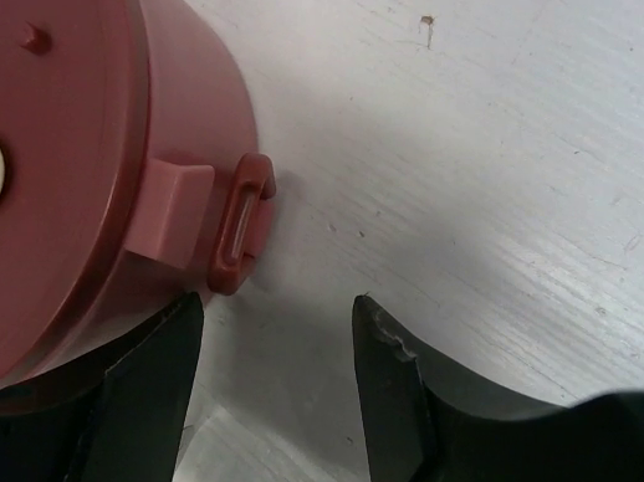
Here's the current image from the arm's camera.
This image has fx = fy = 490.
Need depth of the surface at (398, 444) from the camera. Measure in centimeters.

The surface at (398, 444) sits about 8.7 cm away.

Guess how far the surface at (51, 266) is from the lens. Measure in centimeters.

Around 10.3 cm.

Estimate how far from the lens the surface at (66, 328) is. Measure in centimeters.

I'd estimate 10.0 cm.

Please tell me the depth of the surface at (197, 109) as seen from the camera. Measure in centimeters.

Depth: 11.8 cm.

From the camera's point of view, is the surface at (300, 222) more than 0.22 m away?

no

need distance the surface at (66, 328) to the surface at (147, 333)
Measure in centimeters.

1.7 cm or so.

